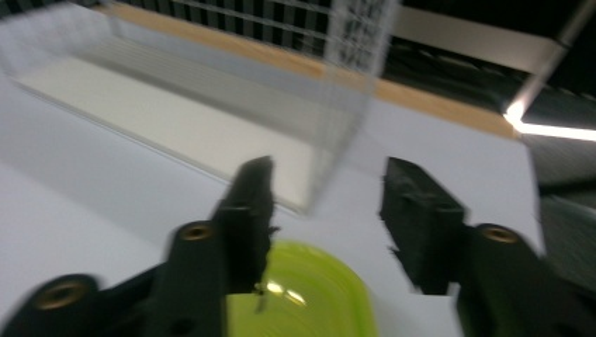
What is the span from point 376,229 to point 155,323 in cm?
24.1

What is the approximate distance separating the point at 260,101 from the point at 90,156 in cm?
18.9

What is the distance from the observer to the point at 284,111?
1.177 ft

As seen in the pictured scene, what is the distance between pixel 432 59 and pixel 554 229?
1.139m

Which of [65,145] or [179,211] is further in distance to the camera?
[65,145]

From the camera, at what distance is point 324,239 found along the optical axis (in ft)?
0.846

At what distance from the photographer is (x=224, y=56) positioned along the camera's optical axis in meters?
0.438

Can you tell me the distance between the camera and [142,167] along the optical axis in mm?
301

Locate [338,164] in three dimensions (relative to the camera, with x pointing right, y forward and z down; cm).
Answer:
(4.2, 31.9, -0.3)

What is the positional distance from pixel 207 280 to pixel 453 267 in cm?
5.9

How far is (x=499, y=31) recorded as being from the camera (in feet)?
4.608

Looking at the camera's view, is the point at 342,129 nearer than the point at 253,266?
No

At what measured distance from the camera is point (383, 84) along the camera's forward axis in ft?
1.529

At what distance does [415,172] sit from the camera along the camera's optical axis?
0.291ft

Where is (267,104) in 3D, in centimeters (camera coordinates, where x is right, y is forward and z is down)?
(-3.6, 36.7, -7.6)

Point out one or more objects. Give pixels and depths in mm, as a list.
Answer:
- green lid (309,295): 221 mm

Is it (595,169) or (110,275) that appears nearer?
(110,275)

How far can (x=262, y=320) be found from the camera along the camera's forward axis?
20.7 cm
